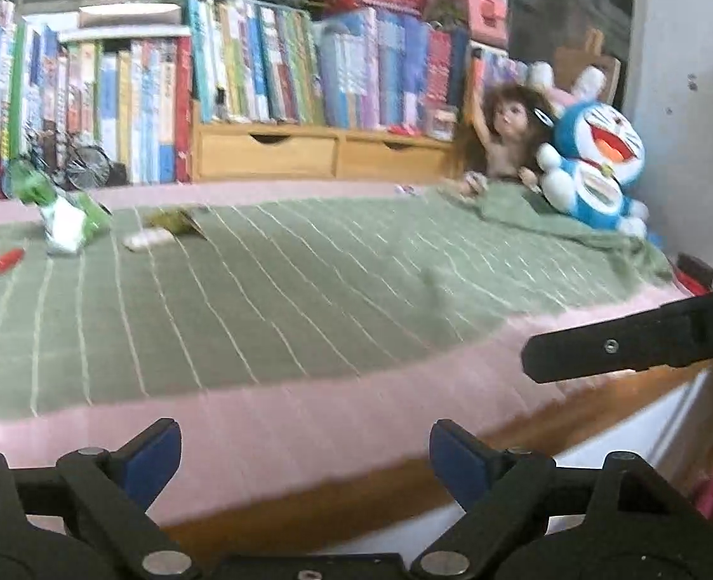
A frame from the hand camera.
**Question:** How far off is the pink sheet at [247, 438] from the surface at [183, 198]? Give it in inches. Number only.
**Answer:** 17.6

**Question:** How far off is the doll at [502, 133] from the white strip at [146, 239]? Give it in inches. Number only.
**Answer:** 25.0

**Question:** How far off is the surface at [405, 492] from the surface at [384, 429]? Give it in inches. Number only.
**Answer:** 1.3

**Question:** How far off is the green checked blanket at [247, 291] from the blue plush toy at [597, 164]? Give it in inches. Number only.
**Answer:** 23.7

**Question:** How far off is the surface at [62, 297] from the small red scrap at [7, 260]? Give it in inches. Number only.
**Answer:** 3.8

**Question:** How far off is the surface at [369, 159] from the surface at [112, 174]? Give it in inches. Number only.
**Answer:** 17.1

